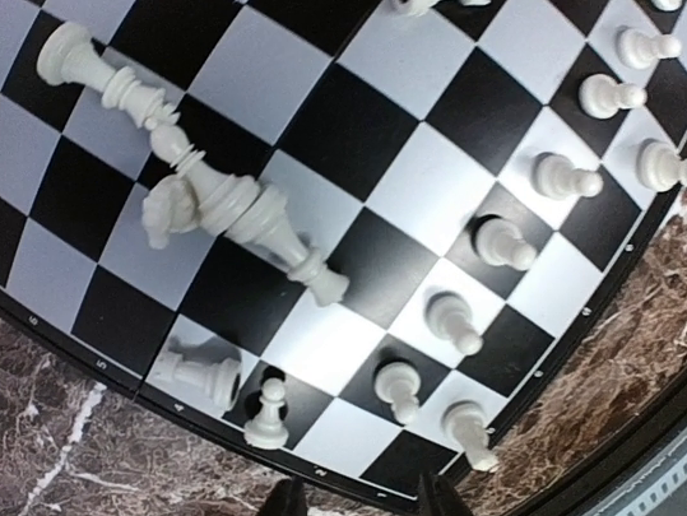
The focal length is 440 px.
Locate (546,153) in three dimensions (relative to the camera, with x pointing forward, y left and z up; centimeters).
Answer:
(13.5, -6.9, 3.6)

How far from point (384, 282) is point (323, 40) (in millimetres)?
79

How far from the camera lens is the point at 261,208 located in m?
0.12

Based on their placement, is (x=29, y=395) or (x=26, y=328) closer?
(x=26, y=328)

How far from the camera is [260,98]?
12.2cm

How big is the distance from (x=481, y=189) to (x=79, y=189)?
0.429 feet

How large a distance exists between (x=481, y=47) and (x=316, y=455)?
0.524 feet

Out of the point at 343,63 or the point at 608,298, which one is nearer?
the point at 343,63

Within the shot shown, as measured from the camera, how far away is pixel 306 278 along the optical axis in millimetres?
127

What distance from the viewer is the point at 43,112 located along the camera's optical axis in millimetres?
114

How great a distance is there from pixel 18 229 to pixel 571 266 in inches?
7.91

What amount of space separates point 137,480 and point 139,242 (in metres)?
0.13

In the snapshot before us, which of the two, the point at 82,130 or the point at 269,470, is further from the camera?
the point at 269,470

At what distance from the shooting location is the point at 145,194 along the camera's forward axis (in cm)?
12.6

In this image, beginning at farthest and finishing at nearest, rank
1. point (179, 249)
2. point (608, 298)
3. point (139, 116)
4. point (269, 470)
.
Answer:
point (269, 470)
point (608, 298)
point (179, 249)
point (139, 116)

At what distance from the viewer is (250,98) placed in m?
0.12

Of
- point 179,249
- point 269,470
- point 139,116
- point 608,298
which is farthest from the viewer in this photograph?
point 269,470

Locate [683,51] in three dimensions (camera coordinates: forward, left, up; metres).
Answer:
(0.128, -0.140, 0.086)

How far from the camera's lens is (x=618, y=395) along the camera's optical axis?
195mm

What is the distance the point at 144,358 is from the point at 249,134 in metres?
0.09

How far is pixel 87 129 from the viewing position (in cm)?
11.8

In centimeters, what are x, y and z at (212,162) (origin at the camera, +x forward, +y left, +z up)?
(12.6, 3.9, 2.9)

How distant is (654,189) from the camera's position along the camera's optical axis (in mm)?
139
